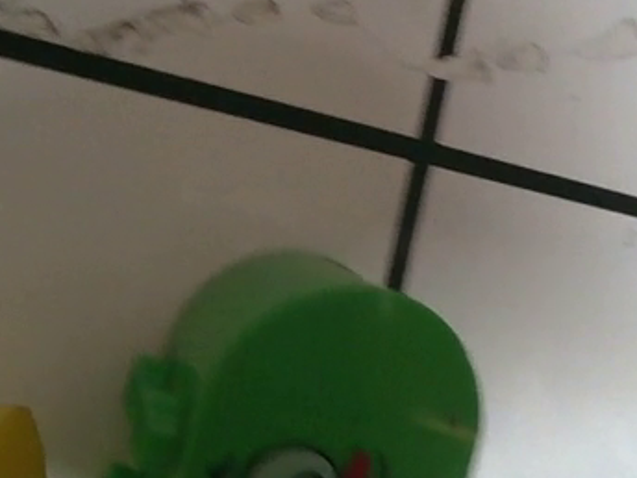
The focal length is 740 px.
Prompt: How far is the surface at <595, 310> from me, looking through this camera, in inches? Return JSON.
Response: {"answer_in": 5.5}

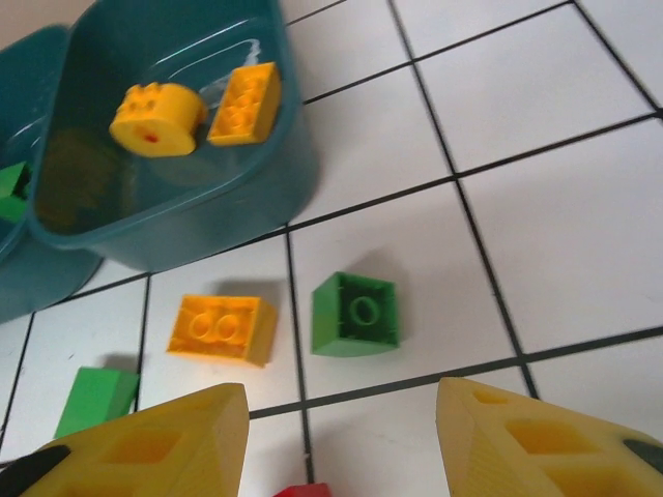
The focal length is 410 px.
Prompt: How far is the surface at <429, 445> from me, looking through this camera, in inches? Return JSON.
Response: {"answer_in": 6.6}

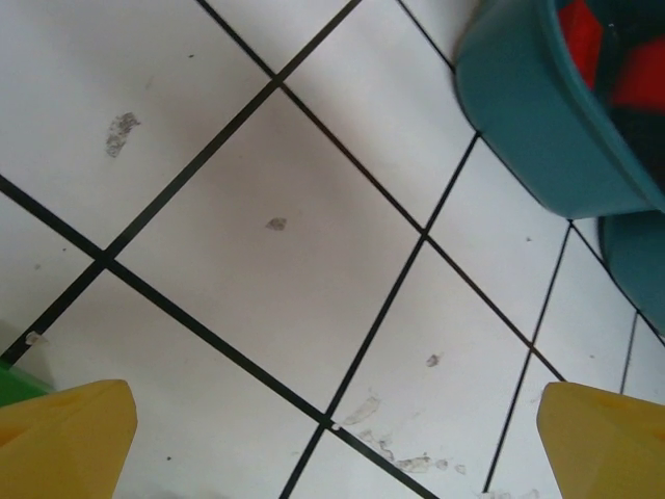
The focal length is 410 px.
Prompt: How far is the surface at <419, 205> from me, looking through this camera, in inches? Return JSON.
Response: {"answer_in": 8.1}

